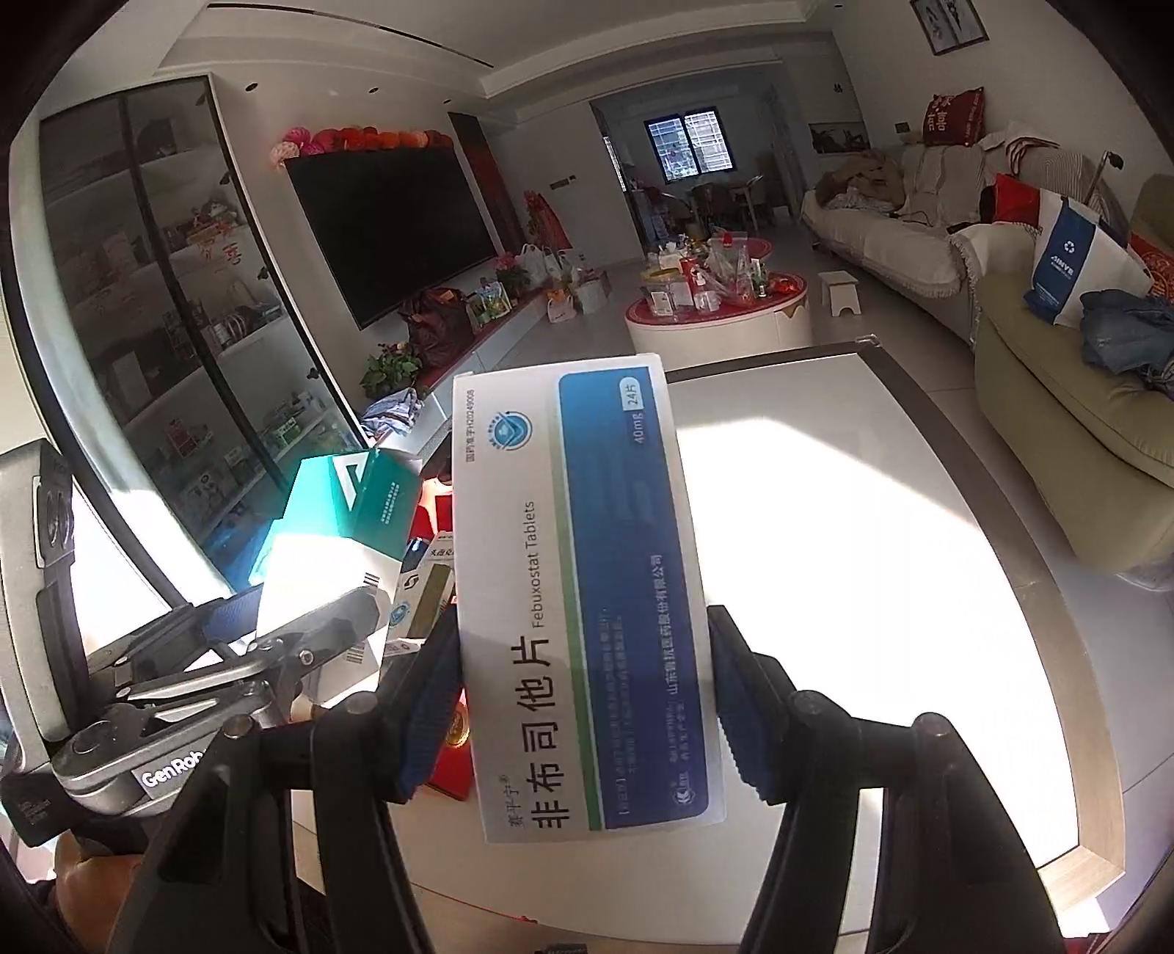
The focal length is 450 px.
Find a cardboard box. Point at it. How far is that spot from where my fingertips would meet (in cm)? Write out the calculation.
Where the fingertips would meet: pixel (588, 620), depth ≈ 12.9 cm
Cardboard box: pixel (585, 634), depth ≈ 10.3 cm
Forward = object depth − fingertip depth = 10.3 − 12.9 = -2.6 cm
Right of the fingertips ≈ -0.1 cm
Down from the fingertips ≈ -0.4 cm
Total distance = √(forward² + right² + down²) = √((-2.6)² + (-0.1)² + (-0.4)²) = 2.6 cm
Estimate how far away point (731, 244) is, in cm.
133.5
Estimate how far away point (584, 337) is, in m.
2.851
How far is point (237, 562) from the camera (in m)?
1.153
